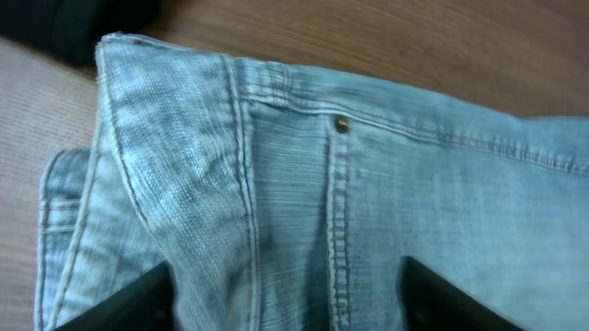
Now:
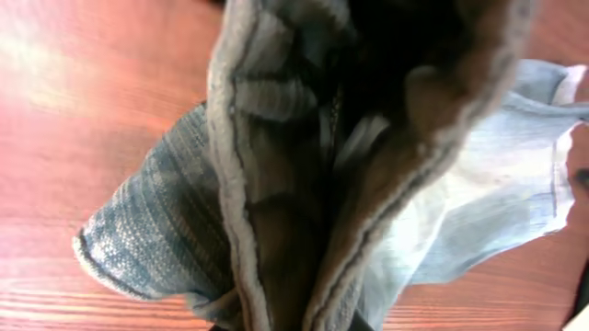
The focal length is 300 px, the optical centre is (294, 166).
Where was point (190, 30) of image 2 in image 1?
[44, 106]
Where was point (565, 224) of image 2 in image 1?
out of view
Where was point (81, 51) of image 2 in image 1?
out of view
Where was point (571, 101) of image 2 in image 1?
out of view
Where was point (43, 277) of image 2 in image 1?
out of view
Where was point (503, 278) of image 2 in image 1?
out of view
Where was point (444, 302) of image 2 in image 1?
out of view
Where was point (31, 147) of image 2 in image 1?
out of view
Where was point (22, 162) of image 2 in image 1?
out of view
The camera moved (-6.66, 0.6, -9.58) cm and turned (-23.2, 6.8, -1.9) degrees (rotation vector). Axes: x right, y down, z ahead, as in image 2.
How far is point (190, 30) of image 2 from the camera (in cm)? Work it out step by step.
Match in image 1: (44, 106)
Lens distortion: small
Without the rotation = (44, 106) rotated by (23.2, -6.8, 1.9) degrees = (-85, -74)
Shift in x = -85 - 190 = -275 px
Pixels from centre = -85 - 294 = -379 px
Depth = (focal length * move right - pixels from centre * move ahead) / shift = (300 * (-6.66) - (-379) * (-9.58)) / (-275) = (-1998 - 3630.82) / (-275) = -5628.82 / (-275) = 20.5 cm
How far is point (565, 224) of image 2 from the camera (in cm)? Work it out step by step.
Match in image 1: out of view, so can't triangulate
Depth: about 41.3 cm
